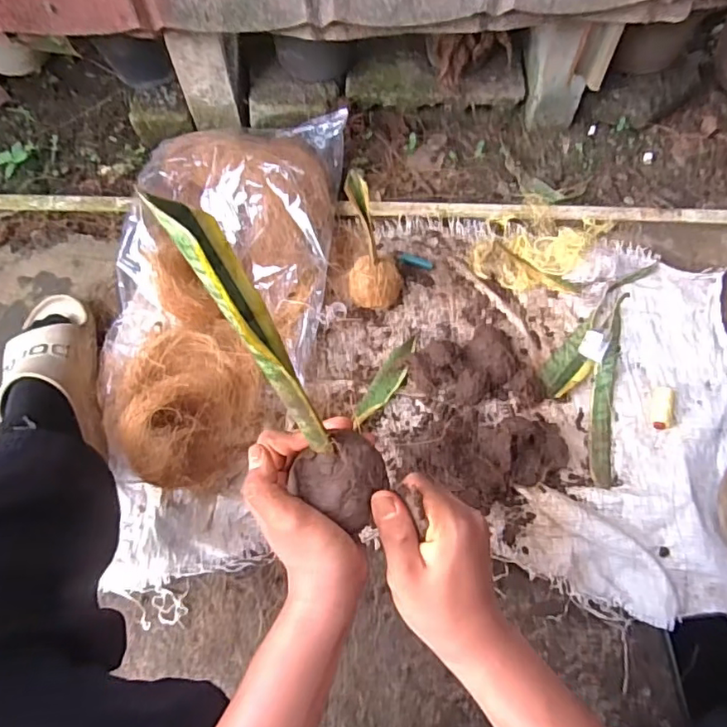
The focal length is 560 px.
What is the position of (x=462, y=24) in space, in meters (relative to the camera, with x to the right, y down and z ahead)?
(0.118, -0.403, 0.663)

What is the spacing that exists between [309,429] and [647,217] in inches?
29.32

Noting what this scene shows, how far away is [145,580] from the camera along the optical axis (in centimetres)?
66.9

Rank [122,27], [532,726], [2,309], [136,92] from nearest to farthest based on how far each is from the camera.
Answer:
[532,726] → [122,27] → [2,309] → [136,92]

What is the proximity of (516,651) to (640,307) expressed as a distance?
0.608 m

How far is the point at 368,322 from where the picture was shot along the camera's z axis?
0.808 metres

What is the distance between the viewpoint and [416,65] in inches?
36.59

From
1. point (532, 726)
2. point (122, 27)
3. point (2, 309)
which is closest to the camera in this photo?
point (532, 726)

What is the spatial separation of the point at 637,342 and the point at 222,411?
583 millimetres

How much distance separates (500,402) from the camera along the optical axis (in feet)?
2.481

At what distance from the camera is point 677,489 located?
0.687 metres

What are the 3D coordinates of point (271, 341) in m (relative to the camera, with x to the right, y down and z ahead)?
(-0.052, -0.012, 0.312)

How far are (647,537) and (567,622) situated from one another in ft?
0.471

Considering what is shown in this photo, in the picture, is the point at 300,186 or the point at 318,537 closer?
the point at 318,537

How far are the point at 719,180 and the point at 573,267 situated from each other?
302 millimetres

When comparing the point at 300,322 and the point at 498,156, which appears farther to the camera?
the point at 498,156

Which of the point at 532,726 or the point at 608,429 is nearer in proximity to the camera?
the point at 532,726

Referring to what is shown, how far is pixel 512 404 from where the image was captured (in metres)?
0.751

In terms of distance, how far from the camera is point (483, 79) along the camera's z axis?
900mm

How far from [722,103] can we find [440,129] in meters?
0.462

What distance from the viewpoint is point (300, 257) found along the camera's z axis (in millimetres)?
783

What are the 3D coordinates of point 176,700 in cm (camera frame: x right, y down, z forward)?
(-16.0, 28.9, 47.8)

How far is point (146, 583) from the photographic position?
0.668 meters
